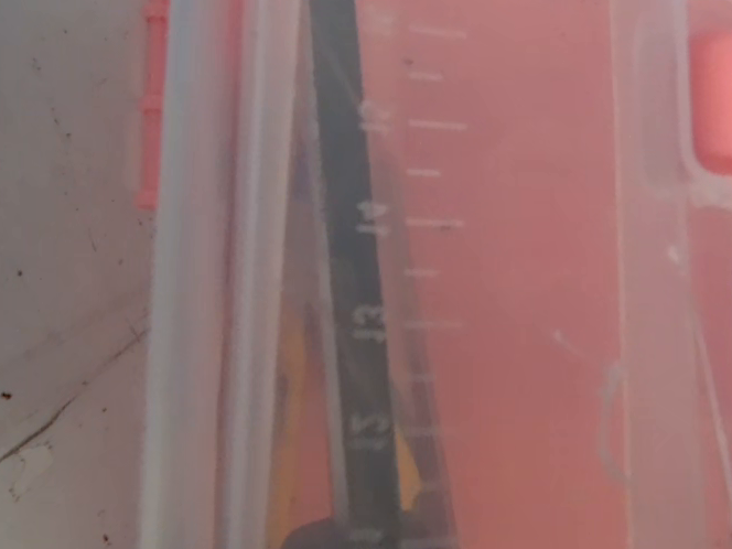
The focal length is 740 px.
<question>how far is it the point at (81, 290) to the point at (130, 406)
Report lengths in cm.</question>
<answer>Roughly 2.8 centimetres in a straight line.</answer>
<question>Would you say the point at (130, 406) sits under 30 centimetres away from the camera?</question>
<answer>Yes</answer>
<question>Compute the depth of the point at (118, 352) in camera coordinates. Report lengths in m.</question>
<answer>0.190 metres or so.</answer>
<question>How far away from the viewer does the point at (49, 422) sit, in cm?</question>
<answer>The camera is 18.4 centimetres from the point at (49, 422).</answer>
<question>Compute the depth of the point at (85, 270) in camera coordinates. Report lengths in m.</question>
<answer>Maybe 0.188 metres.</answer>
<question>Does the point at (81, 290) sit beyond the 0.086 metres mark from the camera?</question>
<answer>Yes</answer>
